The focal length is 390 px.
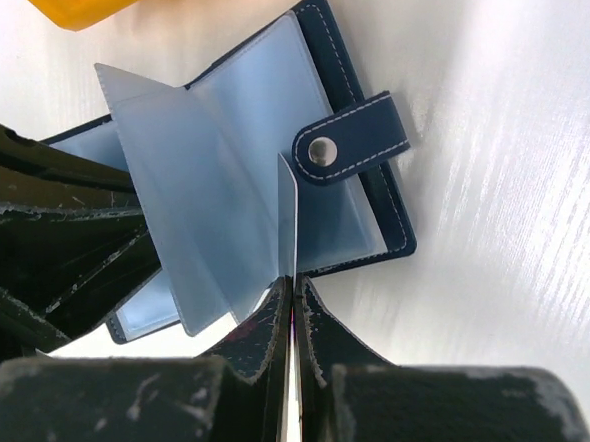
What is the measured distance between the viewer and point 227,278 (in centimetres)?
15.1

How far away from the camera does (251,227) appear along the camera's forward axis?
16.6 cm

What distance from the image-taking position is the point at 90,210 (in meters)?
0.129

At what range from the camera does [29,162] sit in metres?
0.124

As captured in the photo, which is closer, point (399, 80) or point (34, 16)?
point (399, 80)

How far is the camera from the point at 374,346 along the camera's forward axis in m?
0.175

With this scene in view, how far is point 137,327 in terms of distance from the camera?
0.211 m

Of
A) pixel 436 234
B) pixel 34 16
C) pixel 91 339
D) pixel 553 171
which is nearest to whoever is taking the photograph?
pixel 553 171

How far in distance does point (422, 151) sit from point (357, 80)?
3.7 centimetres

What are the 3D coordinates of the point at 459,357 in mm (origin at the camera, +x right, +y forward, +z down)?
(69, 160, 57)

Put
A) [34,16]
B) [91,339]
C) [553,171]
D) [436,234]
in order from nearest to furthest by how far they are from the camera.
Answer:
[553,171] < [436,234] < [34,16] < [91,339]

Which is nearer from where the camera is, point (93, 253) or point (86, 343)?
point (93, 253)

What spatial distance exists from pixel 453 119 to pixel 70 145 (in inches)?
6.42

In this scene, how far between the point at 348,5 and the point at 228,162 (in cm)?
7.7

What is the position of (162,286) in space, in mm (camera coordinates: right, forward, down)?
(-66, 197, 33)

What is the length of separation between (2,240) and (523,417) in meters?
0.143

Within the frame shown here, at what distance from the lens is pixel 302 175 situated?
0.441 feet

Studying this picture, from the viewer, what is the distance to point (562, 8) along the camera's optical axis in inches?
4.80

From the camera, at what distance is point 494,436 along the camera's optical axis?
29 millimetres

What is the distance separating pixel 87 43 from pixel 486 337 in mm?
238

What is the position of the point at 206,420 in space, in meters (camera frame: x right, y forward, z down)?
(-0.007, 0.030, 0.016)

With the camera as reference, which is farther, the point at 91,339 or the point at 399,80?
the point at 91,339

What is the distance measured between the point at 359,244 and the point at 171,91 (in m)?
0.094
